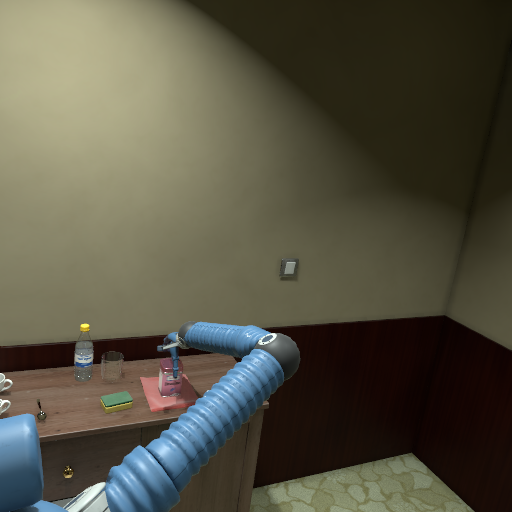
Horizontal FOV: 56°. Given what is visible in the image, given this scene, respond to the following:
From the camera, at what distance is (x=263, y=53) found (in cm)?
184.5

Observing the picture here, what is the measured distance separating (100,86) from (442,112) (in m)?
1.559

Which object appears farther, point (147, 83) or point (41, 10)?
point (147, 83)

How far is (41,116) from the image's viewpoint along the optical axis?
160.0 centimetres

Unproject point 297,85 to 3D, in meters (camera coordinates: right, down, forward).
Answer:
(0.168, -0.690, 1.939)

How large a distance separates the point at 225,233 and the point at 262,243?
0.182 m

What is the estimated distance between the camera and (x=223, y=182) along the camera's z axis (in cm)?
193.0

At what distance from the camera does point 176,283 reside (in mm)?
1974

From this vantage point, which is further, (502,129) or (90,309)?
(502,129)

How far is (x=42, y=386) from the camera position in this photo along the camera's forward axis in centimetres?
171.9

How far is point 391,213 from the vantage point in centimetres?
232.9

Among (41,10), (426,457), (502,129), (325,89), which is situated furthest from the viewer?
(426,457)

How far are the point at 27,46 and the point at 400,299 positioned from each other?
2.002m

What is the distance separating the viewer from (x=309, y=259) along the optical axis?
2210 mm

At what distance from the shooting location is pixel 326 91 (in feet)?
6.561

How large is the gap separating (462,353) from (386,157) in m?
1.153

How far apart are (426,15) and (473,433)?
6.750ft

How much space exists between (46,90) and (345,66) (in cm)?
117.2

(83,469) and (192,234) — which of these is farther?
(192,234)

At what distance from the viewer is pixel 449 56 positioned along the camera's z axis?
2202 millimetres

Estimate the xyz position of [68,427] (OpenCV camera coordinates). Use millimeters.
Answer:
(-595, 544, 1520)

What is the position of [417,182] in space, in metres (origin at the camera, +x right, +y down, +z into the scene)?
(0.789, -0.359, 2.340)

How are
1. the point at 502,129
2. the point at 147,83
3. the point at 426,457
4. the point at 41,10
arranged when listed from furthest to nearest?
the point at 426,457 > the point at 502,129 > the point at 147,83 > the point at 41,10
